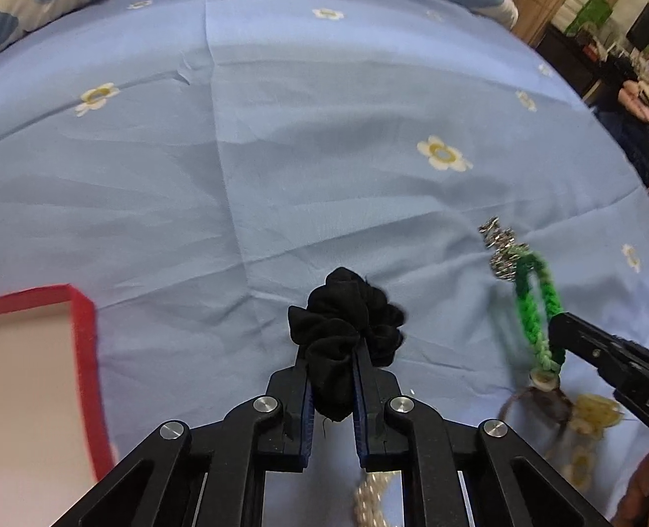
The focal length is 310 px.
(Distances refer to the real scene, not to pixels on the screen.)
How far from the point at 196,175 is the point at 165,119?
73 millimetres

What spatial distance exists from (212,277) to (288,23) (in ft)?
1.166

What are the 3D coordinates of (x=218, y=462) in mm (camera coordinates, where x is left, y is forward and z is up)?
(23, 52, -42)

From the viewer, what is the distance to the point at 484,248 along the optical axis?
0.696ft

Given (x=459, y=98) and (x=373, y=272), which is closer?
(x=373, y=272)

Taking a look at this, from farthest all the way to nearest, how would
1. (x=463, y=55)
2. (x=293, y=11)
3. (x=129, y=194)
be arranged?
(x=463, y=55) → (x=293, y=11) → (x=129, y=194)

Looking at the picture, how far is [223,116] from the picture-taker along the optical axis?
0.212 metres

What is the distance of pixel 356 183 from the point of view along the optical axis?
0.209 m

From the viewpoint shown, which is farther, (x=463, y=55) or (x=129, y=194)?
(x=463, y=55)

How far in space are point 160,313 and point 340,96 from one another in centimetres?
23.0

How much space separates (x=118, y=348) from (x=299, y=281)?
10.9 centimetres

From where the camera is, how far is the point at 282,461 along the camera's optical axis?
0.062 meters

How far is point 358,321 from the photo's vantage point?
0.112 m

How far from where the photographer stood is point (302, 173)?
0.203 metres

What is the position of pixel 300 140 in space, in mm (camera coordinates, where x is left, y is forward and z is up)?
(18, 215, 92)

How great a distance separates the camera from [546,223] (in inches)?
9.65

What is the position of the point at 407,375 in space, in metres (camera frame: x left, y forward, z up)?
(-0.046, 0.158, -0.062)

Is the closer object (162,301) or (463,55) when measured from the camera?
(162,301)

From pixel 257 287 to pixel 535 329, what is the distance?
17.3 centimetres

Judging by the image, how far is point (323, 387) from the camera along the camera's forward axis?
0.090 metres

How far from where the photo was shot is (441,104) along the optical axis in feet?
0.946

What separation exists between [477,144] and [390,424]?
294mm

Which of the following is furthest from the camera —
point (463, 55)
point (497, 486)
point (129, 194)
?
point (463, 55)
